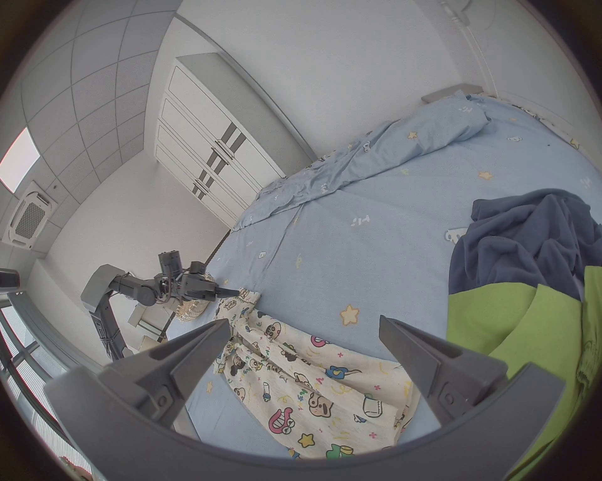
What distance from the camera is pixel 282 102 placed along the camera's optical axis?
1.255m

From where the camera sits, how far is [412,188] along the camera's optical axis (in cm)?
34.8

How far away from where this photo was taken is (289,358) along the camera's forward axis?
237 mm

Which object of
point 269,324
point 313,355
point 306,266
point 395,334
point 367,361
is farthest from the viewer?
point 306,266

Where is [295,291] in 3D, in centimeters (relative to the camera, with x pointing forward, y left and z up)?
(38.1, 1.2, -12.2)

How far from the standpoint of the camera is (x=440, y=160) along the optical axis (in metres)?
0.334

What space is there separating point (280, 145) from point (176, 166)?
1.541 metres

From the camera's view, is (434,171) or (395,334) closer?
(395,334)

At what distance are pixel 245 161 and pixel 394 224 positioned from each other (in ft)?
4.732

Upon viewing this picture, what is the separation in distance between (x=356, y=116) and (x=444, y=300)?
1563 mm

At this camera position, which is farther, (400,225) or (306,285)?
(306,285)

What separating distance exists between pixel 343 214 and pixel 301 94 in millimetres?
1423

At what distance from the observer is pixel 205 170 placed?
64.16 inches

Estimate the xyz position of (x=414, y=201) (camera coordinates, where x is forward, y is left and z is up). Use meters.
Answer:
(0.319, -0.261, 0.091)

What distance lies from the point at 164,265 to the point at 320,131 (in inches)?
64.58

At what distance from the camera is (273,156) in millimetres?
1275

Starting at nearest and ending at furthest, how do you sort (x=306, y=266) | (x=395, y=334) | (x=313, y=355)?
(x=395, y=334) → (x=313, y=355) → (x=306, y=266)

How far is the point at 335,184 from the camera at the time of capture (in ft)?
1.970

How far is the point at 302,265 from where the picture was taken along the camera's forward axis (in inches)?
16.99

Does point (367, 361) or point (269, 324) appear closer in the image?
point (367, 361)

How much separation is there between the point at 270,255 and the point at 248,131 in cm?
111.2

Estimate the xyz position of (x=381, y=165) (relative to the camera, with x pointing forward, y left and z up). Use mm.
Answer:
(478, -271, 252)

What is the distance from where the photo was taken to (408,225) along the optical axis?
29.3cm
